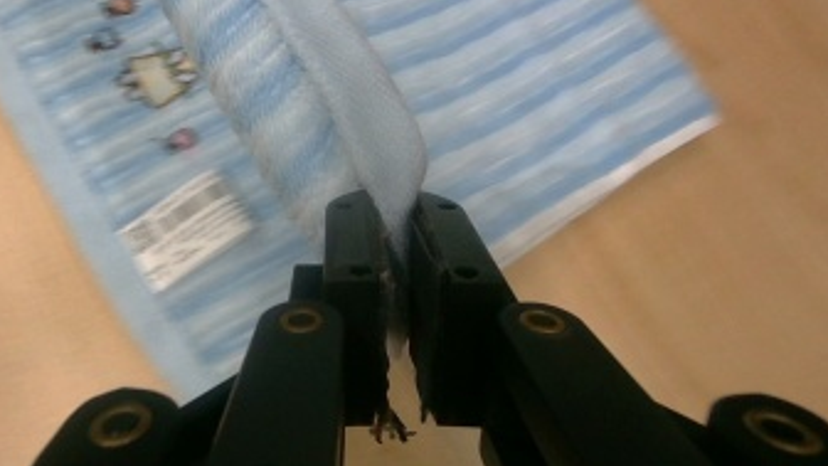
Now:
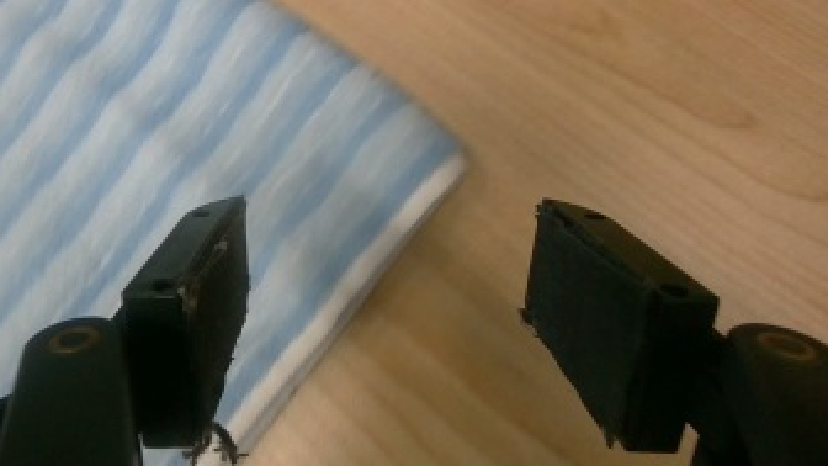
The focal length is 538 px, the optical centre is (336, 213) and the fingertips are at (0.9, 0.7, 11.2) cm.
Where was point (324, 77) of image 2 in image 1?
[642, 35]
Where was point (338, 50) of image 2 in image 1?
[658, 22]
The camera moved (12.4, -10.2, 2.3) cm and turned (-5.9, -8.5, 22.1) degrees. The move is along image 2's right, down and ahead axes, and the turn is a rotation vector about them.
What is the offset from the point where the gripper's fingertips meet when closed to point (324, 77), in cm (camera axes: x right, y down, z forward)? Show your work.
Match in image 1: (642, 35)
Lens distortion: small
Without the rotation = (642, 35) rotated by (5.9, 8.5, -22.1) degrees = (658, -185)
Parallax in x = 658 - 324 = 334 px
Pixels from centre = 658 - 336 = 322 px
Depth = (focal length * move right - pixels from centre * move ahead) / parallax = (538 * 12.4 - 322 * 2.3) / 334 = (6671.2 - 740.6) / 334 = 5930.6 / 334 = 17.8 cm
Right of the camera = (x - centre x) * depth / focal length = (324 - 336) * 17.8 / 538 = -0.4 cm
Down from the camera = (y - centre y) * depth / focal length = (77 - 213) * 17.8 / 538 = -4.5 cm
From the fingertips = (right, down, depth) - fingertips = (-0.4, -4.5, 17.8) - (0.9, 0.7, 11.2) = (-1.3, -5.2, 6.6) cm
Between the fingers? no
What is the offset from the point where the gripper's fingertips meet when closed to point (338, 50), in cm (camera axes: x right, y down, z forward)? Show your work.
Match in image 1: (658, 22)
Lens distortion: small
Without the rotation = (658, 22) rotated by (5.9, 8.5, -22.1) degrees = (672, -209)
Parallax in x = 672 - 338 = 334 px
Pixels from centre = 672 - 336 = 336 px
Depth = (focal length * move right - pixels from centre * move ahead) / parallax = (538 * 12.4 - 336 * 2.3) / 334 = (6671.2 - 772.8) / 334 = 5898.4 / 334 = 17.7 cm
Right of the camera = (x - centre x) * depth / focal length = (338 - 336) * 17.7 / 538 = 0.1 cm
Down from the camera = (y - centre y) * depth / focal length = (50 - 213) * 17.7 / 538 = -5.4 cm
From the fingertips = (right, down, depth) - fingertips = (0.1, -5.4, 17.7) - (0.9, 0.7, 11.2) = (-0.8, -6.1, 6.5) cm
Between the fingers? no
